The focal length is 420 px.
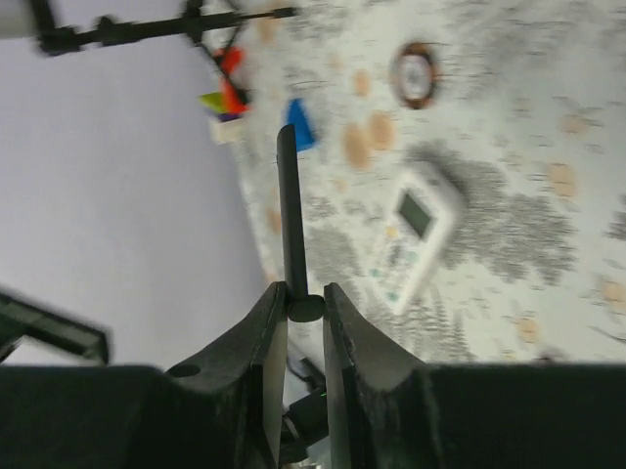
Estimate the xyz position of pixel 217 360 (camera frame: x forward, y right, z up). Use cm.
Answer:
(8.0, -1.8, -2.4)

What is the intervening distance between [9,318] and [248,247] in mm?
605

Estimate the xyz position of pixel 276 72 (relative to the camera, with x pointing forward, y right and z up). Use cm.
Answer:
(44.3, -3.9, 16.9)

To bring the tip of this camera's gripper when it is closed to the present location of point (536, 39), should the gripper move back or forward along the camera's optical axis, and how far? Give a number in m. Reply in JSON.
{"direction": "forward", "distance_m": 0.041}

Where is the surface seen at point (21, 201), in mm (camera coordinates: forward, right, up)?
(652, -458, 51)

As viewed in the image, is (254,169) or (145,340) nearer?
(254,169)

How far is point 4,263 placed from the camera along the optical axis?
0.658 meters

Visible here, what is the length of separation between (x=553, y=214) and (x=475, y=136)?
0.060 m

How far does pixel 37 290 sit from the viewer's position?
2.256 ft

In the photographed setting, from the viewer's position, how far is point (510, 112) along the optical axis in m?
0.214

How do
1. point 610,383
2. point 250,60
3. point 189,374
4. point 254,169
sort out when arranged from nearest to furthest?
point 610,383, point 189,374, point 250,60, point 254,169

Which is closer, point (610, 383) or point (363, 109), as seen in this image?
point (610, 383)

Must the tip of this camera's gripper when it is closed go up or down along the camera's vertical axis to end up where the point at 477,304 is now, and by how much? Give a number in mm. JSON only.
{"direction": "down", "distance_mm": 27}

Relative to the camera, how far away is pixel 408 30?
0.845ft

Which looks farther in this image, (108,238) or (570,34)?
(108,238)

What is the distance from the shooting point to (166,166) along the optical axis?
74.2 centimetres

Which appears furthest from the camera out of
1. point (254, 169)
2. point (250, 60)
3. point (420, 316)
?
point (254, 169)

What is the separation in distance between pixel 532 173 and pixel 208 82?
2.132ft

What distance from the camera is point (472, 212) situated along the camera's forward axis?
0.849ft

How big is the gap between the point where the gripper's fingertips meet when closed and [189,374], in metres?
0.082

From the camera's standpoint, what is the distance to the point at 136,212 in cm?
73.4

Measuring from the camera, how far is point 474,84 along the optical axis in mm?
227

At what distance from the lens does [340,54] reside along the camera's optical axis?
32.8 centimetres

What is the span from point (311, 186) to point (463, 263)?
0.212 m

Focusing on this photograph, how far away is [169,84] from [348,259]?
0.487 meters

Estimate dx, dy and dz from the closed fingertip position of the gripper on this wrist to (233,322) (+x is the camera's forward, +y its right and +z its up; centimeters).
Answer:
(71.2, -16.1, -16.1)
